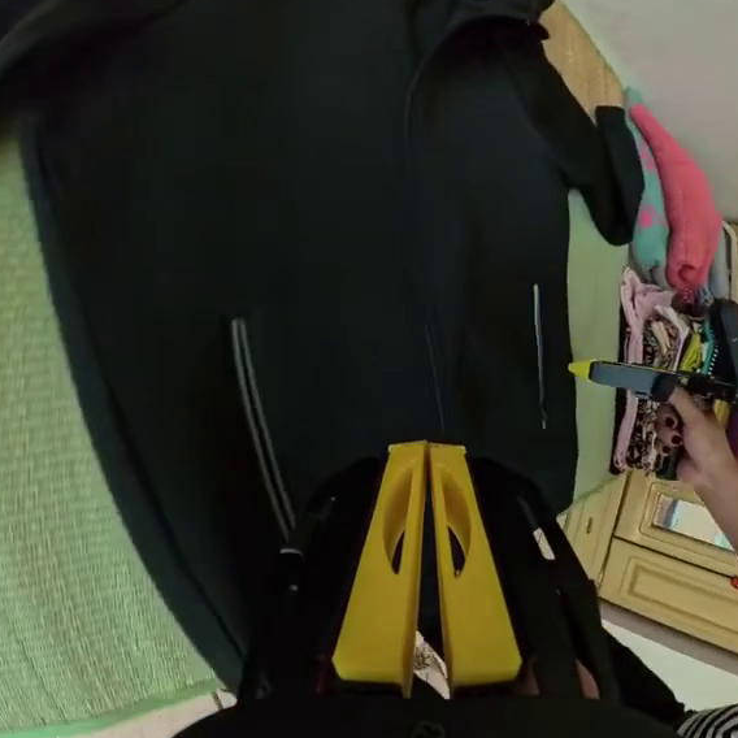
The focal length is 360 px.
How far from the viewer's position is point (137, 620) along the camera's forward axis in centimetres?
17.3

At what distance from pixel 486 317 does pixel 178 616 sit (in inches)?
13.28

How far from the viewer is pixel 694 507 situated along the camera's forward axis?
3.065ft

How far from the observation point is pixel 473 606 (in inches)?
2.39

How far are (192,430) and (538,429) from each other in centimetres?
33.6

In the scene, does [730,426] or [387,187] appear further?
[730,426]

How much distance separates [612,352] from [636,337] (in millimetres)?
58

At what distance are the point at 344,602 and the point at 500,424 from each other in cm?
30.5

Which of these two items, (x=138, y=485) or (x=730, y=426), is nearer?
(x=138, y=485)

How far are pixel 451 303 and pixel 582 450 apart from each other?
1.206ft

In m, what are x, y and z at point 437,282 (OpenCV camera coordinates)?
(0.051, -0.069, 0.284)

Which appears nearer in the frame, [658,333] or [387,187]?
[387,187]

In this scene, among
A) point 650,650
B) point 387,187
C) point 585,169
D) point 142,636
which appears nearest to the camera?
point 142,636

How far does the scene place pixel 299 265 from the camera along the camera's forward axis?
0.23 m

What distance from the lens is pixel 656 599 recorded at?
0.93m

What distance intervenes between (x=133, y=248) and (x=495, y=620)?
0.750 ft

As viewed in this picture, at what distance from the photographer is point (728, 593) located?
0.71 metres

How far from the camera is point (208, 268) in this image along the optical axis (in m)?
0.20

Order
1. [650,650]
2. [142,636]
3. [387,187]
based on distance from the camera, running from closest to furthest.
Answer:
[142,636]
[387,187]
[650,650]

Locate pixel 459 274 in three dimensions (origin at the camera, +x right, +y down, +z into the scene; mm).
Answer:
(72, -80, 298)

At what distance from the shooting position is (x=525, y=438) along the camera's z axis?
357 millimetres

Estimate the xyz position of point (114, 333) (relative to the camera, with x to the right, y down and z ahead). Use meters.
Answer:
(-0.136, -0.026, 0.175)

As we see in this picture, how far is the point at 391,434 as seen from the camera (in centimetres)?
26.5
